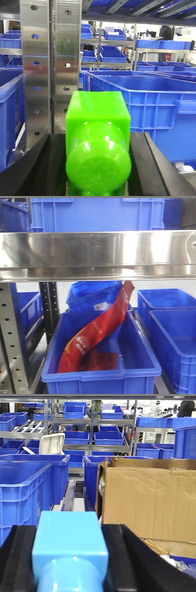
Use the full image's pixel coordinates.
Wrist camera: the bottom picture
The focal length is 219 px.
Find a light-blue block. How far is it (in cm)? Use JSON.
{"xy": [70, 546], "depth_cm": 9.1}
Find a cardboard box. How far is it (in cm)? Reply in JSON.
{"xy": [156, 502], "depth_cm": 48.1}
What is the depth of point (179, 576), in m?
0.07
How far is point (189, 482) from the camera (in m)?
0.46
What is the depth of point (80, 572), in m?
0.08
